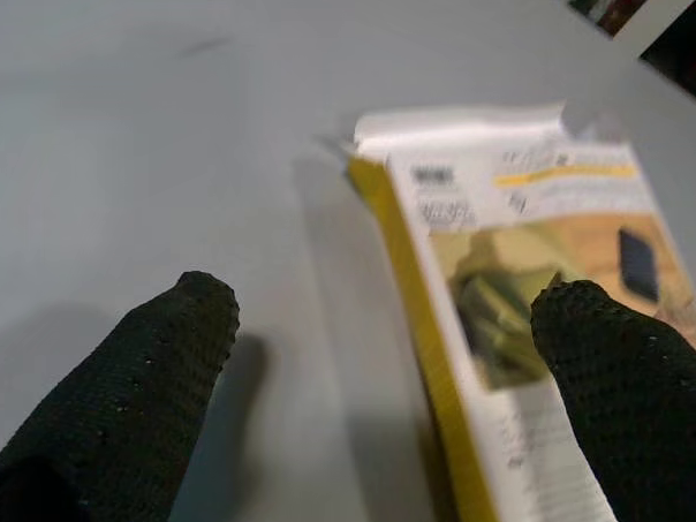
Input: Order the spot at pixel (463,316) and the spot at pixel (172,415) by distance to the camera: which is closest?
Output: the spot at pixel (172,415)
Input: Guess how far the carton at (528,275) is from the lens.
Output: around 0.144 m
Input: Tell me how far into the scene the spot at pixel (257,247) sits, measured from the camera.
Output: around 0.156 m
Input: Compare the spot at pixel (383,348) with the spot at pixel (626,323): which one is closer to the camera?
Output: the spot at pixel (626,323)
Input: The spot at pixel (428,198) — depth?
Output: around 0.160 m
Input: What's the distance from my viewpoint to the spot at pixel (675,449)?
Output: around 0.063 m
